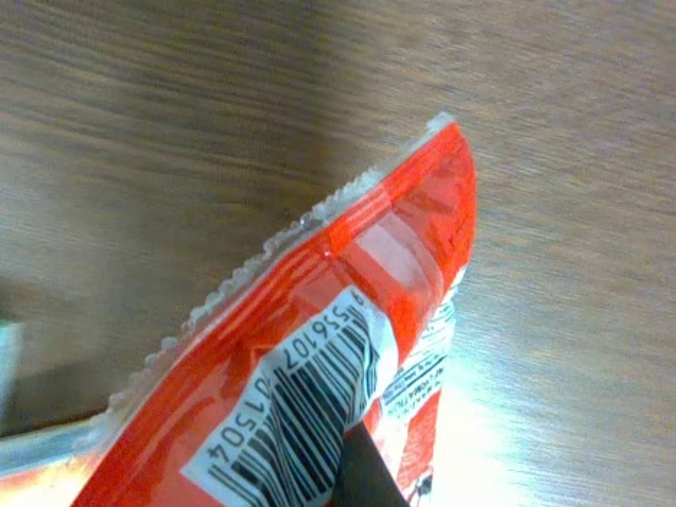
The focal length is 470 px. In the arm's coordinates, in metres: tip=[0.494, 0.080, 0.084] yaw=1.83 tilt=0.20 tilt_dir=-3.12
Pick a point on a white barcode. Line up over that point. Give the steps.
White barcode: at (286, 419)
Going straight down, the gripper lands at: (271, 296)
Gap right in the image ≈ 0.001 m
Gap up in the image ≈ 0.014 m, after correcting for the viewing angle (in raw pixels, the point is below the landing spot)
Image right, in the arm's axes = (cos(yaw), sin(yaw)) = (cos(1.83), sin(1.83)) = (-0.256, 0.967)
Image up, in the arm's axes = (-sin(yaw), cos(yaw)) = (-0.967, -0.256)
Move = gap right × image right + gap up × image up = 0.001 × (-0.256, 0.967) + 0.014 × (-0.967, -0.256) = (-0.014, -0.003) m
New position = tip + move = (0.494, 0.080) + (-0.014, -0.003) = (0.480, 0.077) m
Distance to move = √((-0.014)² + (-0.003)²) = 0.014 m
Lined up to begin with (within 0.02 m)? 0.014 < 0.02, so yes
